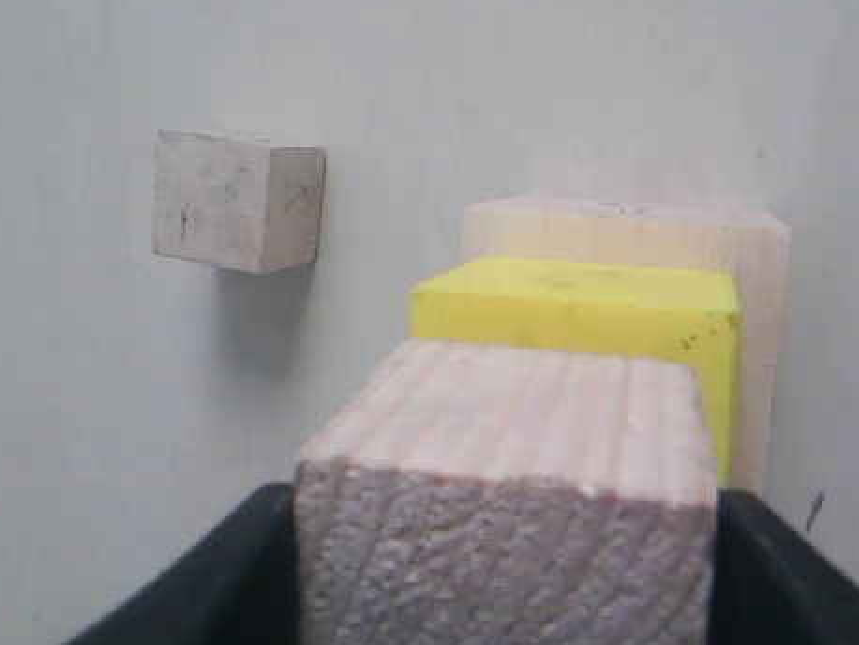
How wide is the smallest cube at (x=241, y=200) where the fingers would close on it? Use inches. ~2.1 in
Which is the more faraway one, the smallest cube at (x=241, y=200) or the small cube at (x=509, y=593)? The smallest cube
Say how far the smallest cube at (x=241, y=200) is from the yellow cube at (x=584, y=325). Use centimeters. ~15.7 cm
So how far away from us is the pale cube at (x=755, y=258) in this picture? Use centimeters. ~21.3 cm
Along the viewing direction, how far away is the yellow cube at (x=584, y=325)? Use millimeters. ~162 mm
